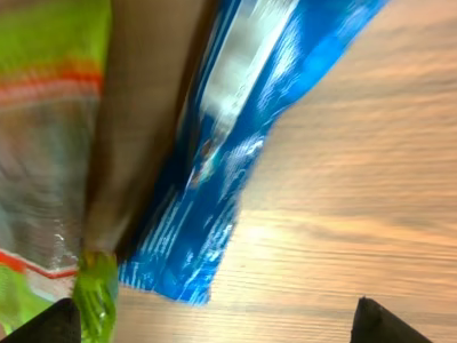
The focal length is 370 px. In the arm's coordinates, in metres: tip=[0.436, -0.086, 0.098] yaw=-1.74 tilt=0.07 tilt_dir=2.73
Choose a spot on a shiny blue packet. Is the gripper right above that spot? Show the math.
Shiny blue packet: at (289, 23)
Going straight down, the gripper lands at: (211, 193)
Offset right in the image ≈ 0.026 m
Offset up in the image ≈ 0.063 m
Image right, in the arm's axes = (cos(yaw), sin(yaw)) = (cos(-1.74), sin(-1.74)) = (-0.168, -0.986)
Image up, in the arm's axes = (-sin(yaw), cos(yaw)) = (0.986, -0.168)
Move = offset right · image right + offset up · image up = 0.026 · (-0.168, -0.986) + 0.063 · (0.986, -0.168) = (0.058, -0.036) m
Goal = tip + move = (0.436, -0.086) + (0.058, -0.036) = (0.494, -0.122) m
Distance to move = √(0.058² + (-0.036)²) = 0.068 m
Lined up (within 0.02 m)? 0.068 ≥ 0.02, so no
